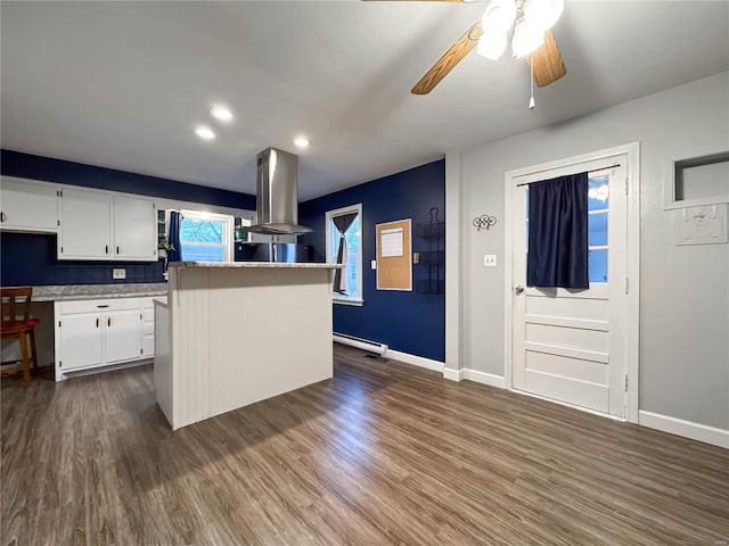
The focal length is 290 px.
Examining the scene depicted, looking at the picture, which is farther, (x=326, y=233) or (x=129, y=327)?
(x=326, y=233)

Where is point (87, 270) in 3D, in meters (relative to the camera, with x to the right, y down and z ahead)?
(-3.62, -0.04, 3.81)

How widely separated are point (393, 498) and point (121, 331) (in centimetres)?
366

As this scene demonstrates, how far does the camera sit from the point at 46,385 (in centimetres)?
302

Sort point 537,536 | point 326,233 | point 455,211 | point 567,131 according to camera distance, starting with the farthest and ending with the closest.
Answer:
point 326,233 → point 455,211 → point 567,131 → point 537,536

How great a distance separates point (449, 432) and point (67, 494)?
7.51 feet

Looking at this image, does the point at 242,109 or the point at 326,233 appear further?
the point at 326,233

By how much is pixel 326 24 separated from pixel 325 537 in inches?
102

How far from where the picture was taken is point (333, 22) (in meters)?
1.59

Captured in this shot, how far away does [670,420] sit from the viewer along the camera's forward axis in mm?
2158

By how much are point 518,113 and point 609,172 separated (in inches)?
35.2

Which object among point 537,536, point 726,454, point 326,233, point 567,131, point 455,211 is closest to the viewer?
point 537,536

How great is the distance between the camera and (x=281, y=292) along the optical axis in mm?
2816

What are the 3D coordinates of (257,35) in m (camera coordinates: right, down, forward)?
(-0.61, -1.37, 1.67)

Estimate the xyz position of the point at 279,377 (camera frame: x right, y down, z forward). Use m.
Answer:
(-0.82, 1.01, 2.82)

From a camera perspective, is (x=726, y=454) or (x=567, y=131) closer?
(x=726, y=454)

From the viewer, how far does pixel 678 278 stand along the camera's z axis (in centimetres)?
214

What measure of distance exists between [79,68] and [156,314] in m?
1.88

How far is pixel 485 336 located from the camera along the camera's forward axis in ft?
10.3

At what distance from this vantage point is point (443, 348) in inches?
138

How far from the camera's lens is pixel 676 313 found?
7.06ft

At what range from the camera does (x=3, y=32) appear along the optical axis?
1.64 metres

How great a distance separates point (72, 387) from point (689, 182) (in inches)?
227
